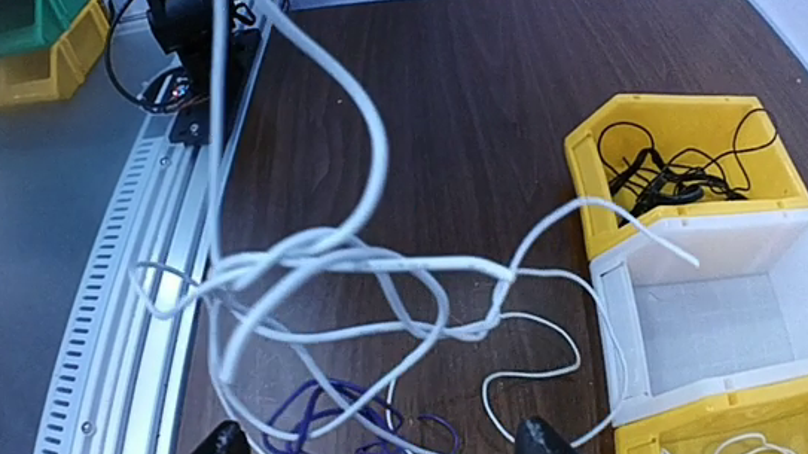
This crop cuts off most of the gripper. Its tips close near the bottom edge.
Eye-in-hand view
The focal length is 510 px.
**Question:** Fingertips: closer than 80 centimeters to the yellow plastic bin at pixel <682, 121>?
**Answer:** yes

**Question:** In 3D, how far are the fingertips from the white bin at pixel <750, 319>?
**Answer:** approx. 36.4 centimeters

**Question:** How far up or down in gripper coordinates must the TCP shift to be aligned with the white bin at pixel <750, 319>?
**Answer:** down: 13.5 centimeters

